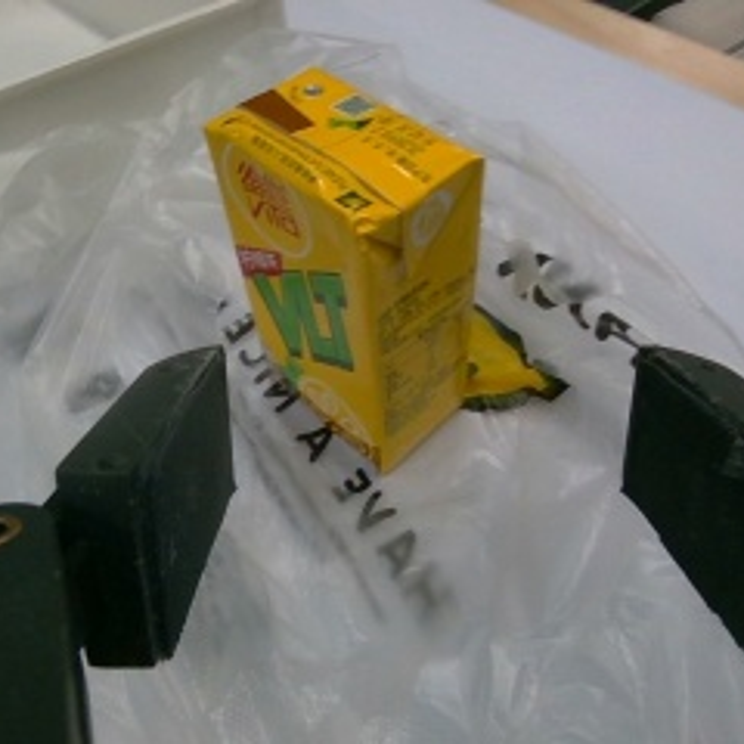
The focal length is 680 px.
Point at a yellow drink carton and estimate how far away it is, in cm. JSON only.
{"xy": [358, 255], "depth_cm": 15.5}
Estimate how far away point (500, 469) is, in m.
0.226
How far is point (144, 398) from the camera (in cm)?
8.5
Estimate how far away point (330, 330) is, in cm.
19.0
